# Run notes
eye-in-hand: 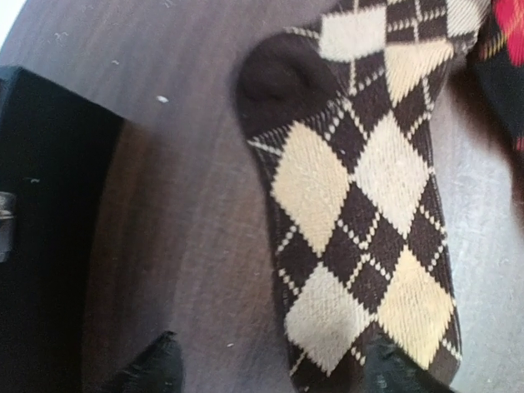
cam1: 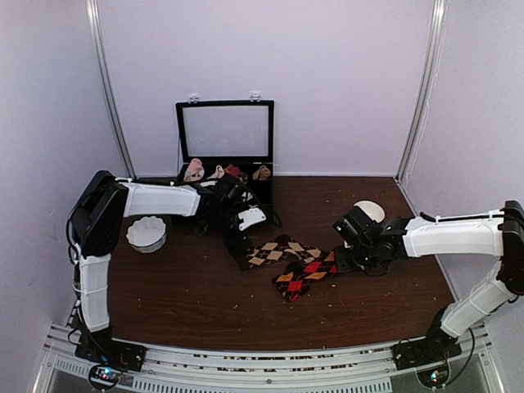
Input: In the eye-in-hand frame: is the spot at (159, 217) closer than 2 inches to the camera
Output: No.
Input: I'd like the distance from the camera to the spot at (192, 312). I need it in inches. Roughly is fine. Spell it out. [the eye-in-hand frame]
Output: Five inches.
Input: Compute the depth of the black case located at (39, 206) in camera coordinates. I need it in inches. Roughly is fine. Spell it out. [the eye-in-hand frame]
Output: Four inches.
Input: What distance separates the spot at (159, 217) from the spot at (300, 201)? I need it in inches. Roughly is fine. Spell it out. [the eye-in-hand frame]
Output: Three inches.
